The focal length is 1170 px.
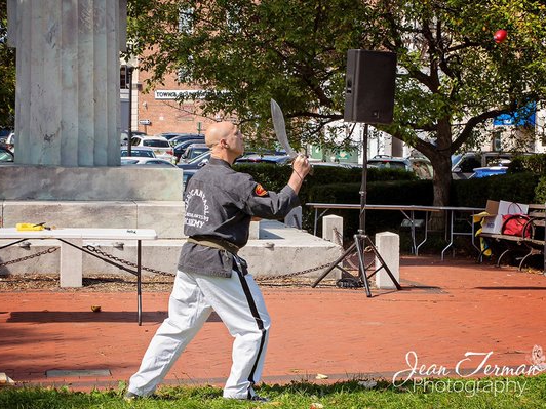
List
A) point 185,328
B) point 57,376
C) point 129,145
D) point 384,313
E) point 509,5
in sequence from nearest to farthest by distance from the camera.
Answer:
point 185,328, point 57,376, point 384,313, point 509,5, point 129,145

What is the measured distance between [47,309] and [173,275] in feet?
8.54

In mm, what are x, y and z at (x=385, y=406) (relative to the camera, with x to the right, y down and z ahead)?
(680, 1223, 7079)

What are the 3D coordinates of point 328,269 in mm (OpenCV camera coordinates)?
(679, 785, 14200)

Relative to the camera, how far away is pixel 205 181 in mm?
7134

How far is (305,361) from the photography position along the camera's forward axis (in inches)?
360

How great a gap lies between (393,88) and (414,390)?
7.47 meters

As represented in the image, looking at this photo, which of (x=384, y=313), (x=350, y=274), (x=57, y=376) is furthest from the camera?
(x=350, y=274)

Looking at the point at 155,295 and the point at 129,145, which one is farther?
the point at 129,145

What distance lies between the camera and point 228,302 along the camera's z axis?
6.97 m

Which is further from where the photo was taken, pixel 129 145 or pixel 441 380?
pixel 129 145

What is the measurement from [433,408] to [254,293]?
4.23 feet

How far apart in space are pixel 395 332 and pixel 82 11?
662cm

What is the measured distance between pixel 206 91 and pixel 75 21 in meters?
7.56

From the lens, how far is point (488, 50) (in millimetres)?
20715

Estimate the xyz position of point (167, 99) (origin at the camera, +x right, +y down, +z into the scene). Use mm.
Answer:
(-6495, -6463, 72144)

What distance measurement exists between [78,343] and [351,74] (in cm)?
603

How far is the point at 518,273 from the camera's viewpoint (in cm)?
1790

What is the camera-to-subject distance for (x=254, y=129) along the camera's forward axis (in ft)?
73.6

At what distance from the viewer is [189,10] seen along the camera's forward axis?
72.1 feet

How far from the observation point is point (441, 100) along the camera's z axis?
20193mm

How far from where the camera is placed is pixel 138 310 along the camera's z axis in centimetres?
1123

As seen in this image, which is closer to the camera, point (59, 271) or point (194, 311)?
point (194, 311)
